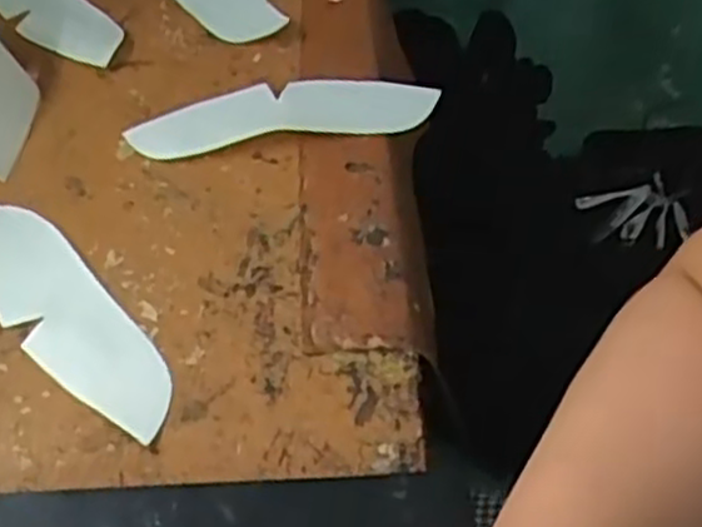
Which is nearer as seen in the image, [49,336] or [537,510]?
[537,510]

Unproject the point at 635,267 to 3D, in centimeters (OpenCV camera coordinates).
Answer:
(37.5, 0.4, 123.3)

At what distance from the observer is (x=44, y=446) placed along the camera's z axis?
0.45 meters

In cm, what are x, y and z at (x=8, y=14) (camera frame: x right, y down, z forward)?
(-26.9, -19.6, 67.9)

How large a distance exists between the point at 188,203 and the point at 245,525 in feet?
0.70

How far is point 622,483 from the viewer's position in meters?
0.34

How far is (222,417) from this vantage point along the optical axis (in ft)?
1.50

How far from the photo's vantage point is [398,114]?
58.2 centimetres

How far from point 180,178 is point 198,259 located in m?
0.07

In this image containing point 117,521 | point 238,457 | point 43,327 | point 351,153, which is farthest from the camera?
point 351,153

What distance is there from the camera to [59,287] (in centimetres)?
50.5

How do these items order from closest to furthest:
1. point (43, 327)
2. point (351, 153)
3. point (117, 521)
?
point (117, 521) < point (43, 327) < point (351, 153)

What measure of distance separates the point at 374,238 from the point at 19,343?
208 mm

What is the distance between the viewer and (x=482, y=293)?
121.1cm

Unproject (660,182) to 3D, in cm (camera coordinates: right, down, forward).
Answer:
(41.4, -11.0, 125.0)

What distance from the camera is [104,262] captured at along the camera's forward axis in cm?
51.7

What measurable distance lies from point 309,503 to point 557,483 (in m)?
0.12

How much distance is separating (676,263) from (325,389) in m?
0.18

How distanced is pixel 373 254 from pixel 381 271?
12mm

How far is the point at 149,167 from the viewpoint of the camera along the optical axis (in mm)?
560

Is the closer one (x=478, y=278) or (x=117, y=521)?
(x=117, y=521)

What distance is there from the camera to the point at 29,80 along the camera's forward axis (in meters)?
0.60

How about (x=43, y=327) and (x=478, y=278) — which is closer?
(x=43, y=327)
